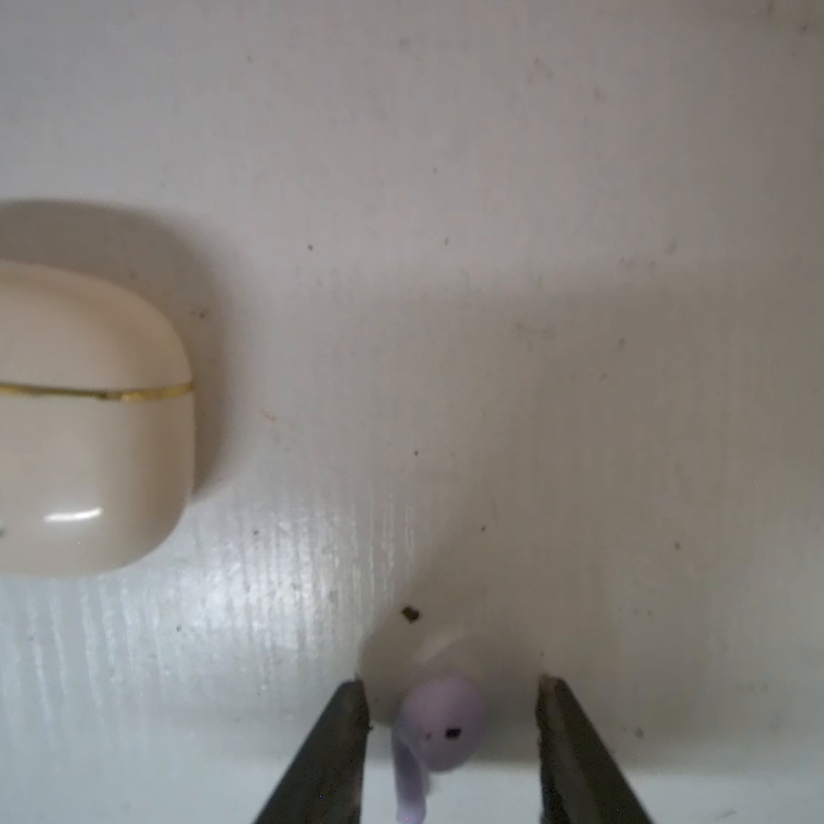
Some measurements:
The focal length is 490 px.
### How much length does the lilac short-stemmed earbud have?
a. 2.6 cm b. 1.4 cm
a

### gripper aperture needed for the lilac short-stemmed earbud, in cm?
1.4 cm

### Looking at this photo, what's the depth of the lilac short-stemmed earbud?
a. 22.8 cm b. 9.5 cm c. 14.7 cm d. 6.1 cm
b

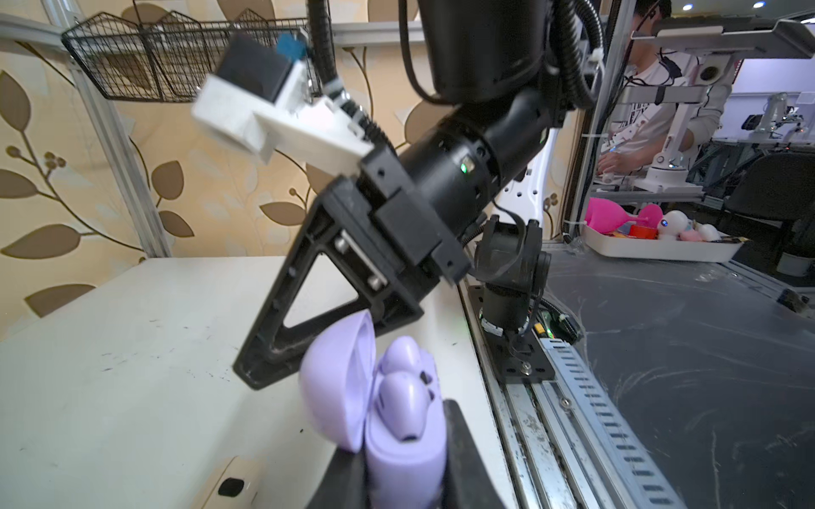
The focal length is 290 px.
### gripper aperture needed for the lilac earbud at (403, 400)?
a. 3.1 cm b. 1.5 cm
b

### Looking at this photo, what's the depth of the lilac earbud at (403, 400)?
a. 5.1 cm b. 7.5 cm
b

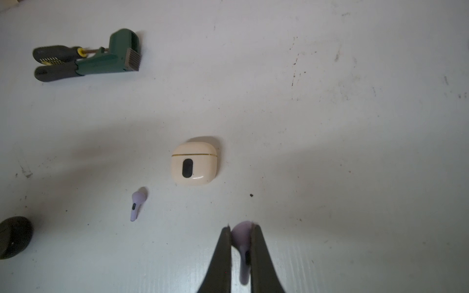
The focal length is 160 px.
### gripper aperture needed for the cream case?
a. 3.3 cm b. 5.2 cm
b

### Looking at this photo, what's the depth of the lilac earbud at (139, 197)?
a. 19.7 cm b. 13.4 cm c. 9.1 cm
a

